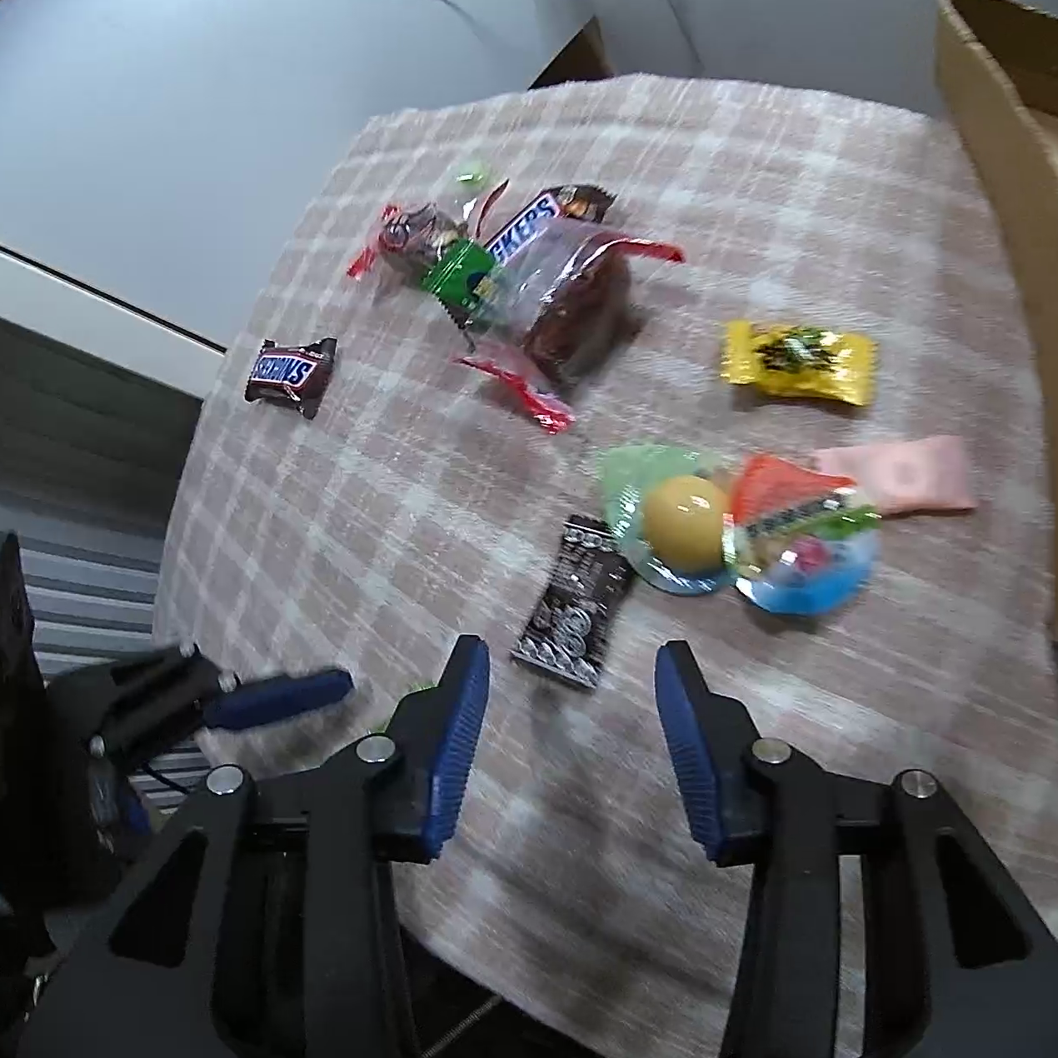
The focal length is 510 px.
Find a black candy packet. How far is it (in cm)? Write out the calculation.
Location: (575, 602)
Edge pixels: (550, 677), (611, 528)
Span in the image = sqrt((611 - 550)^2 + (677 - 528)^2) = 161 px
Actual span ≈ 5.0 cm
Distance = focal length * actual span / span in the image = 510 * 5.0 / 161 = 15.8 cm
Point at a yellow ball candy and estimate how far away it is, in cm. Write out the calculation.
Location: (684, 516)
Edge pixels: (681, 577), (684, 475)
Span in the image = sqrt((684 - 681)^2 + (577 - 475)^2) = 102 px
Actual span ≈ 2.9 cm
Distance = focal length * actual span / span in the image = 510 * 2.9 / 102 = 14.5 cm
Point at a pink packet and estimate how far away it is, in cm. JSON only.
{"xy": [904, 469], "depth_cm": 12.3}
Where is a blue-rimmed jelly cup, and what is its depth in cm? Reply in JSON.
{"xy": [805, 563], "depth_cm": 11.8}
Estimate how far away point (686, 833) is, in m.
0.130
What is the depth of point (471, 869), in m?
0.154
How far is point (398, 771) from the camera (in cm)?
7.4
